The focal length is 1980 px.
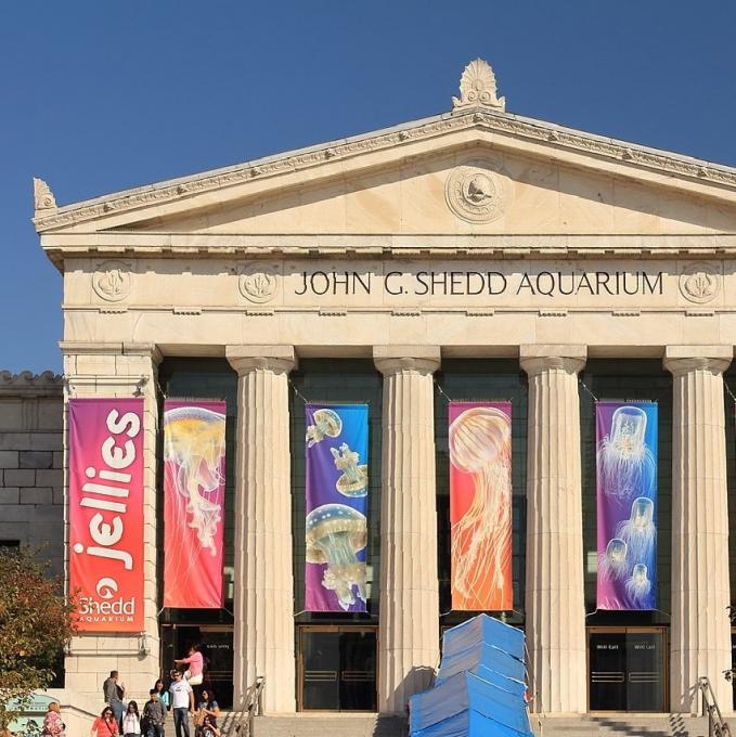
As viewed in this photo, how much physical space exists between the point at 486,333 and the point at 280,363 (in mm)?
5298

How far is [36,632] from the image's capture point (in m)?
46.2

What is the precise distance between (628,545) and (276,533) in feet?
28.9

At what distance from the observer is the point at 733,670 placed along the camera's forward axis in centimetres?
4728

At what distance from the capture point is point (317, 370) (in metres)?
53.0

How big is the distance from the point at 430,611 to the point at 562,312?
8259 millimetres

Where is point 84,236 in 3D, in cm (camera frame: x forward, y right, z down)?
(5028, -720, -334)

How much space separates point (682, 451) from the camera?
50.2 metres

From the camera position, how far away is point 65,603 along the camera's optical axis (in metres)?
47.8

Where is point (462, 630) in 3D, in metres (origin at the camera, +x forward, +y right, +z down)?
(46.00, 2.19, 6.07)

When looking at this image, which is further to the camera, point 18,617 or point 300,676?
point 300,676

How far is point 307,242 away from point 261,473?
5957mm

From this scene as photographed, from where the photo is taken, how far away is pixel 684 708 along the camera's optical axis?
48562 mm

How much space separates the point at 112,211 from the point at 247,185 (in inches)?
138

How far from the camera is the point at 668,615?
51.5 metres

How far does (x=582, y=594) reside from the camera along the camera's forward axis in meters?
49.8

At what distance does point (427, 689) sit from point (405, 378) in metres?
8.67

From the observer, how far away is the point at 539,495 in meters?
49.9

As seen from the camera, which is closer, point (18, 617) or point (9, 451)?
point (18, 617)

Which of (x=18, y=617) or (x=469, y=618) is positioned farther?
(x=469, y=618)

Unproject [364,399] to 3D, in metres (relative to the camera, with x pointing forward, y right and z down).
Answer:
(53.00, -0.09, 0.83)
